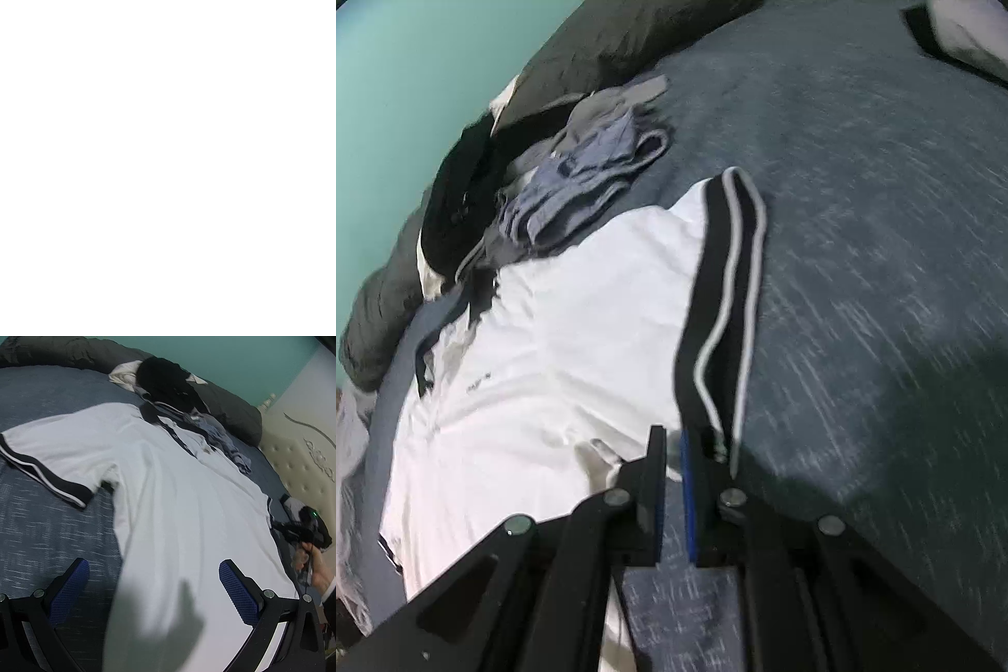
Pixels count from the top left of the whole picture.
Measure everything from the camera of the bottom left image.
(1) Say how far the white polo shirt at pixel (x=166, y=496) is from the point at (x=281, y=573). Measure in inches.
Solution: 13.4in
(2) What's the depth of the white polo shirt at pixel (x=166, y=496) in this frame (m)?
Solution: 0.212m
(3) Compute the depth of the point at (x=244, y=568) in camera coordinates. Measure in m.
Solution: 0.224m
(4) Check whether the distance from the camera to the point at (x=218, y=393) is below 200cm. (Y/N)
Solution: Y
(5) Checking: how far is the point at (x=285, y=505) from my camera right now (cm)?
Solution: 67.3cm
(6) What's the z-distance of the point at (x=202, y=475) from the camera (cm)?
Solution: 30.7cm
